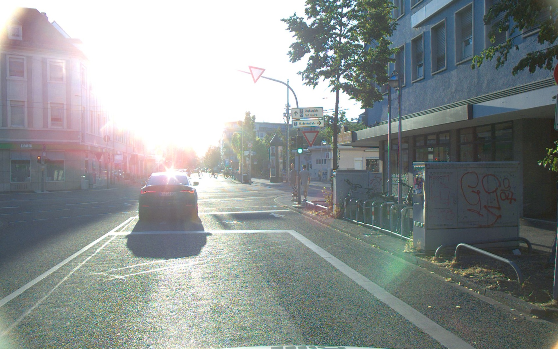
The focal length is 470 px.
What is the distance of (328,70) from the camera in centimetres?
1598

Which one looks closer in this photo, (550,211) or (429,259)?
(429,259)

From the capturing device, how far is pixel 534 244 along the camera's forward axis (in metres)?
9.26

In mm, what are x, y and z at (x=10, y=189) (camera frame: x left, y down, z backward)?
(21924, 1345, -37725)

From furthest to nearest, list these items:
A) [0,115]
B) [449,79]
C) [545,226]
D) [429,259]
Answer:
1. [0,115]
2. [449,79]
3. [545,226]
4. [429,259]

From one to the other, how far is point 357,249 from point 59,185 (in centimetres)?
3648

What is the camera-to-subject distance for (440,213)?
29.1ft

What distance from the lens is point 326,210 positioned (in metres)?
16.9

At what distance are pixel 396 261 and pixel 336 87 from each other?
8.61m

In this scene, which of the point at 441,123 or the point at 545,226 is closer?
the point at 545,226

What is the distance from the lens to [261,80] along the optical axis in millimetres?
21640

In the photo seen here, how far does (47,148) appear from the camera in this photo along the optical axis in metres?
37.3

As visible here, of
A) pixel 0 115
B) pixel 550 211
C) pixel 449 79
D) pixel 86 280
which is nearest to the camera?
pixel 86 280

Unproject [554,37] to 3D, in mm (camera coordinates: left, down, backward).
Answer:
(-3713, -1760, -6440)

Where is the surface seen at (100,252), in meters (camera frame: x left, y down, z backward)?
(3.57, 1.49, -9.13)

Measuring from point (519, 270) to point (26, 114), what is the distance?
4054 centimetres

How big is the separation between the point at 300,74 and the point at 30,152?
101 ft

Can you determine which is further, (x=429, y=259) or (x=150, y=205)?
(x=150, y=205)

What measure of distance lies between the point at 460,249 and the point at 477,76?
8.65 m

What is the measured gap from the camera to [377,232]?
11.4 metres

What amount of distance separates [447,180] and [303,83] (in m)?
8.24

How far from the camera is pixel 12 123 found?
37.9 meters

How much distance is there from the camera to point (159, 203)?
1400 centimetres
